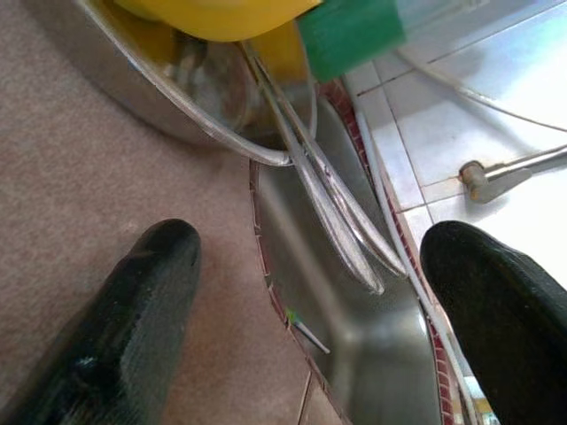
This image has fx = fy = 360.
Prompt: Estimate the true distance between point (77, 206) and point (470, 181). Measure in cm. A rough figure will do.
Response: 47

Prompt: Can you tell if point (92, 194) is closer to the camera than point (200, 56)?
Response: Yes.

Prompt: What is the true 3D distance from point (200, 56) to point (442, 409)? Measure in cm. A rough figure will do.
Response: 47

